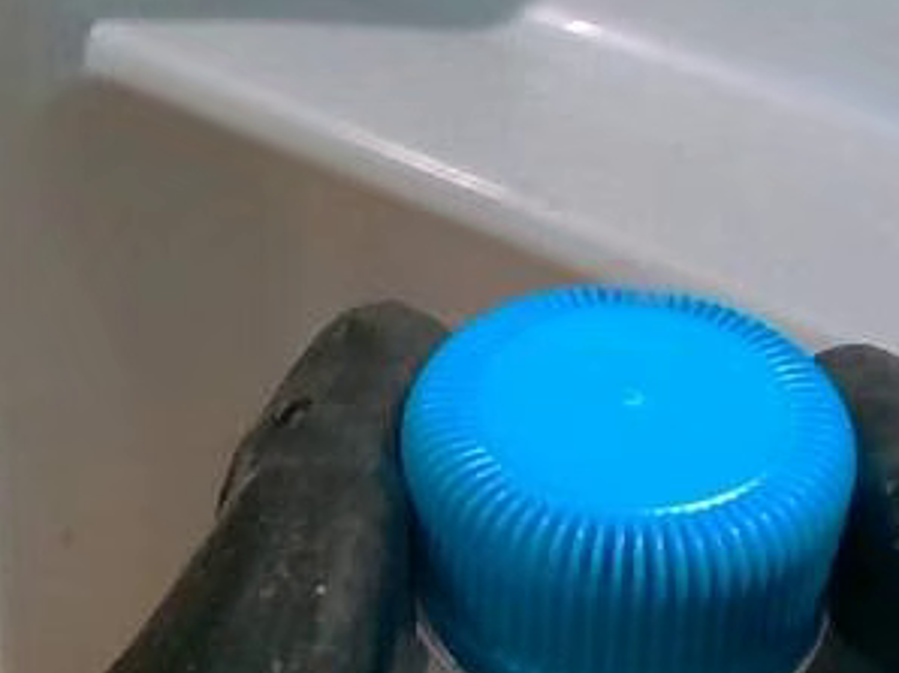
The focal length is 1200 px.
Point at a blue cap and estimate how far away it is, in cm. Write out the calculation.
Location: (628, 460)
Edge pixels: (417, 508), (846, 508)
Span in pixels = 846 - 417 = 429 px
True span ≈ 2.6 cm
Distance = focal length × true span / span in pixels = 1200 × 2.6 / 429 = 7.3 cm
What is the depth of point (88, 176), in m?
0.21
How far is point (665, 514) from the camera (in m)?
0.07
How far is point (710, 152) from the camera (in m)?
0.17
